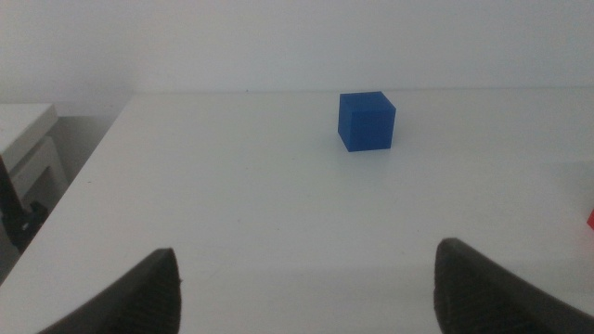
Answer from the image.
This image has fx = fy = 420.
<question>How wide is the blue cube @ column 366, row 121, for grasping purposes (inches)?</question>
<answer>2.6in</answer>
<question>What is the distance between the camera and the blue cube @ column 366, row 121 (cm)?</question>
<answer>46.2cm</answer>
